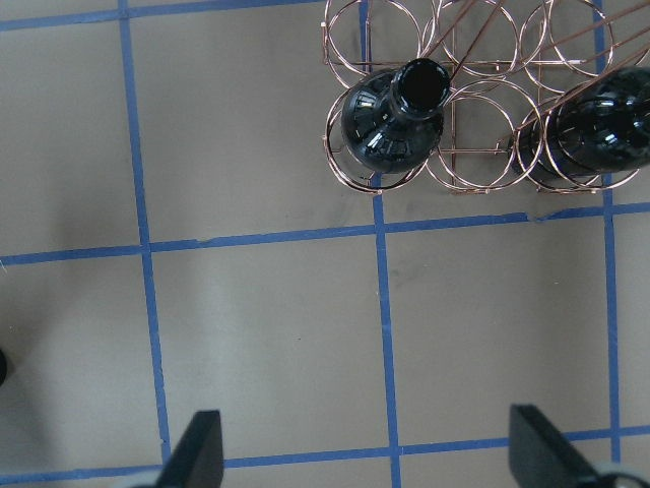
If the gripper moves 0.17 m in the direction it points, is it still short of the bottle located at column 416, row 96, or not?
No
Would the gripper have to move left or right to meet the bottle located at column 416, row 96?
Right
